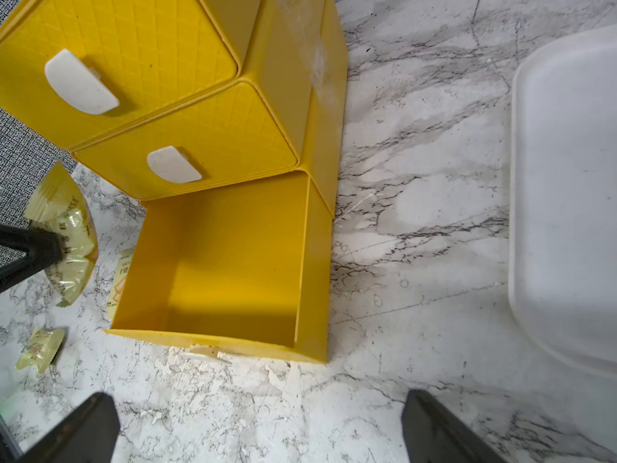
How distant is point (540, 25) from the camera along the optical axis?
11.66 inches

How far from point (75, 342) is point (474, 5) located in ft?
1.911

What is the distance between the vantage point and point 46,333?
1.170ft

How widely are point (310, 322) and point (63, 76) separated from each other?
20.2cm

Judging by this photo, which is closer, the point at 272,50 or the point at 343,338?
the point at 272,50

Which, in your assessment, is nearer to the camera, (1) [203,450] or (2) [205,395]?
(1) [203,450]

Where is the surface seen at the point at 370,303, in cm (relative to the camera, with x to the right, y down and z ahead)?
(4.4, 5.1, 24.0)

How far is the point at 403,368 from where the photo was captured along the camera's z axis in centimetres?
21.2

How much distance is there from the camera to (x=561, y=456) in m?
0.172

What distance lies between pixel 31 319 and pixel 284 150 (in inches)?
20.49

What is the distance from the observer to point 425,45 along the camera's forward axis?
1.113 feet

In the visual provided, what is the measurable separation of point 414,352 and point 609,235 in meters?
0.125

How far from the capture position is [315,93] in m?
0.249

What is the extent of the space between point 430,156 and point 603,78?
0.366 feet

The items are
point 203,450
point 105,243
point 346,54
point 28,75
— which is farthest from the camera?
point 105,243

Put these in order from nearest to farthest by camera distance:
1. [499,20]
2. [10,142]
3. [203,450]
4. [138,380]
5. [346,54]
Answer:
[203,450], [138,380], [499,20], [346,54], [10,142]

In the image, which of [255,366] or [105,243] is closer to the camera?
[255,366]

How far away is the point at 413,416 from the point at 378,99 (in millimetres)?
297

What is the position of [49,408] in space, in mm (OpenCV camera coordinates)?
(-317, 203, 320)

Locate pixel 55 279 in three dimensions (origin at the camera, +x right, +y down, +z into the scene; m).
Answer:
(-0.160, 0.028, 0.168)

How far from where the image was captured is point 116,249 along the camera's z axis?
1.350ft

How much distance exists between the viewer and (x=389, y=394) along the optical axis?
0.682ft

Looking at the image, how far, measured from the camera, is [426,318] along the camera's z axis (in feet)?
0.728
